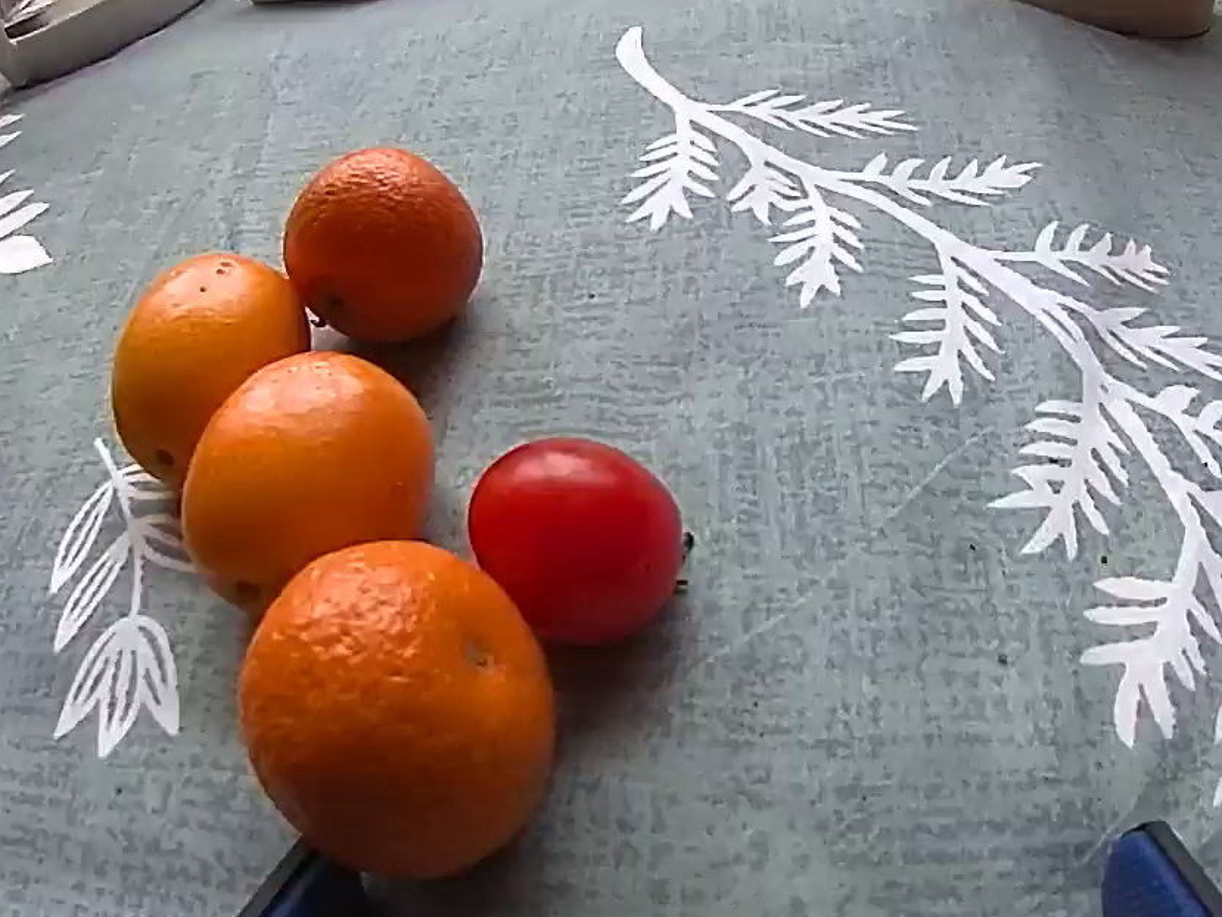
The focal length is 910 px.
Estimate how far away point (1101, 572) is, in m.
0.13
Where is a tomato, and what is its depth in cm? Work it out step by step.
Location: (574, 528)
Edges: (508, 453), (650, 617)
Size in pixels = √((650 - 508)² + (617 - 453)²) = 217 px
Real size ≈ 2.9 cm
Depth = focal length · real size / size in pixels = 910 · 2.9 / 217 = 12.2 cm
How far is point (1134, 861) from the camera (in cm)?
9.9
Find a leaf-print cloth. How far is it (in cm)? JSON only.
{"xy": [1016, 348], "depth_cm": 16.1}
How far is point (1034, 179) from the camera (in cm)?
19.4
